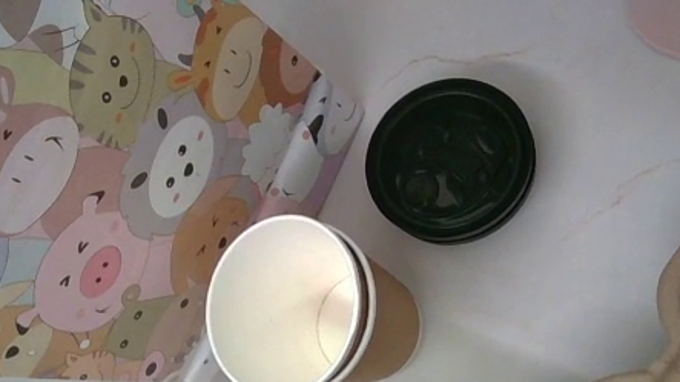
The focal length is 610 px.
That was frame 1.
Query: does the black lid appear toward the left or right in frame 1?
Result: right
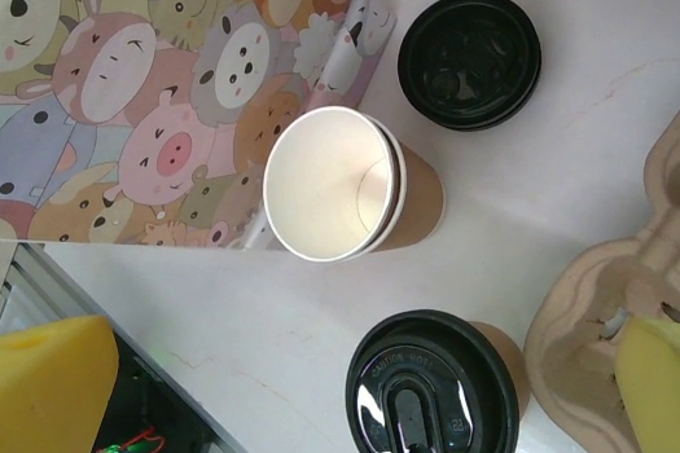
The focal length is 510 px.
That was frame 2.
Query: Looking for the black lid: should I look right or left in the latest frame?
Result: right
